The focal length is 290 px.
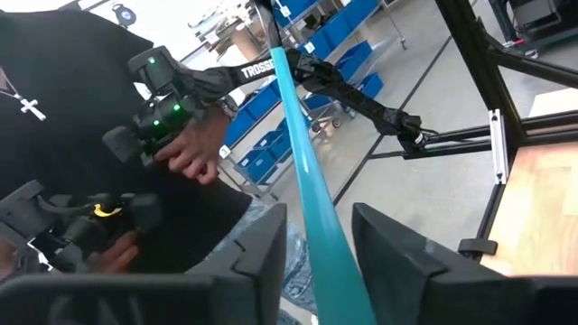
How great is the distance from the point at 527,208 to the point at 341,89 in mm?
424

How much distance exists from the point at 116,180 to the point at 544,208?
2.543 ft

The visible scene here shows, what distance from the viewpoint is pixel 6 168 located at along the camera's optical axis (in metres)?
0.49

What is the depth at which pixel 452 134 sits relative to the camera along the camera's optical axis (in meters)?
0.77

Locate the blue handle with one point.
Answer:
(311,199)

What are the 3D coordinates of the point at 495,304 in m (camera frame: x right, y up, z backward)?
(0.030, -0.020, -0.042)

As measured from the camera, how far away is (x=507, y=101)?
570 mm

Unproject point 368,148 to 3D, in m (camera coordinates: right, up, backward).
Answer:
(0.804, 0.163, -3.032)

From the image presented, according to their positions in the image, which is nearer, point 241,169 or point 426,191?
point 426,191

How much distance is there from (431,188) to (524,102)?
1.45 metres

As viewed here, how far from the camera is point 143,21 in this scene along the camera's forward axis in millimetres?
3649

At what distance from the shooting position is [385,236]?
77mm

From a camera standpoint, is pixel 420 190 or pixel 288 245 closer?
pixel 288 245

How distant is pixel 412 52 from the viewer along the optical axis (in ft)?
13.75

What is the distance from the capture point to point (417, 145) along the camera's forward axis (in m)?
0.81

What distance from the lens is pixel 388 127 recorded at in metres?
0.77

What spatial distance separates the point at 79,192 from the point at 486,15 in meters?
3.86
